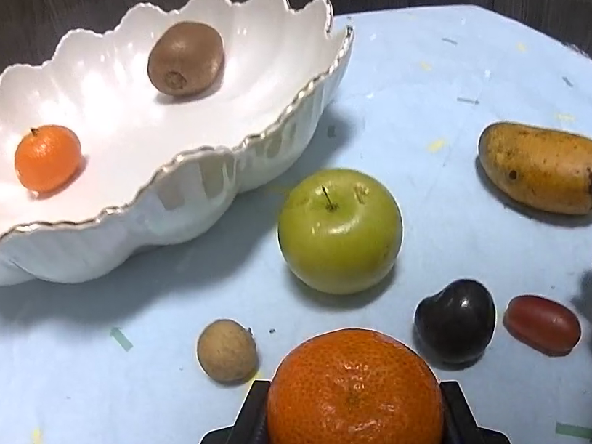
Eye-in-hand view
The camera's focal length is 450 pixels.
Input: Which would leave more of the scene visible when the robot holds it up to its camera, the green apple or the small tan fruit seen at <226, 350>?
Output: the small tan fruit
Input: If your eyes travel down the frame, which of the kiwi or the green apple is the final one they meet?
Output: the green apple
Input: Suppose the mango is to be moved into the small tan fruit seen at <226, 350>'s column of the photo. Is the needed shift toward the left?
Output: yes
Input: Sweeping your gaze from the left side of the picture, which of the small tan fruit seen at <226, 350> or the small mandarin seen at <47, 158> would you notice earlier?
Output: the small mandarin
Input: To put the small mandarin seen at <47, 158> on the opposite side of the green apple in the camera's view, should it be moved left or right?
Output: right
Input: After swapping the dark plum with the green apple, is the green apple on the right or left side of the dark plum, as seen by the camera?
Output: right
